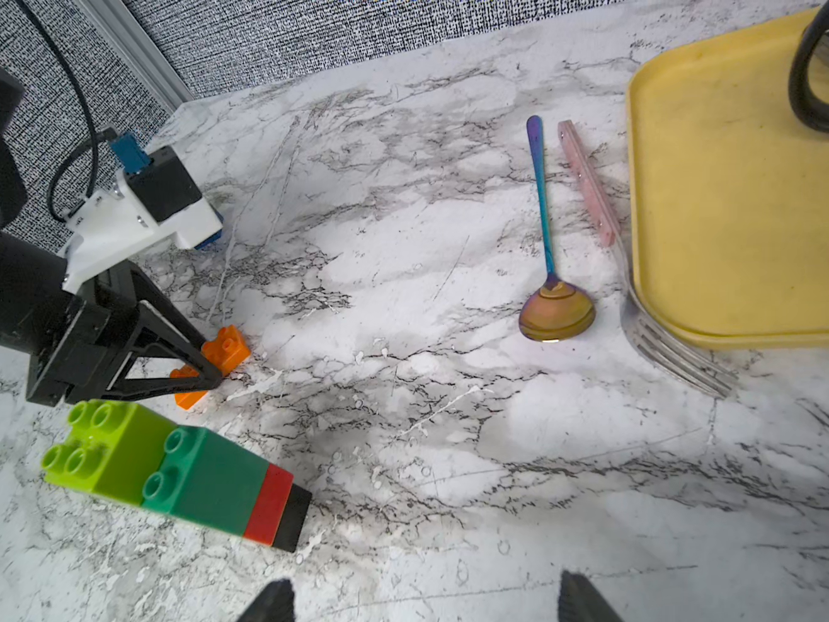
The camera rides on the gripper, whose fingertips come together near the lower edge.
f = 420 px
**which direction should the robot hand go, and how much, to face the iridescent spoon straight on
A: left by 7.0cm and up by 1.1cm
B: right by 7.0cm and up by 1.1cm**
B

**What left-right shift would put the TCP in line with the lime brick at (111,452)?
A: left by 11.2cm
B: right by 11.2cm**
A

**Along the tool's pointing axis, how far past the tip is the lime brick at (111,452)?
A: 12.3cm
B: 5.8cm
C: 2.8cm**
B

**what's the forward distance to the iridescent spoon from the fingertips along the gripper's axis
A: 31.1cm
B: 21.7cm
C: 10.6cm
D: 15.2cm**
D

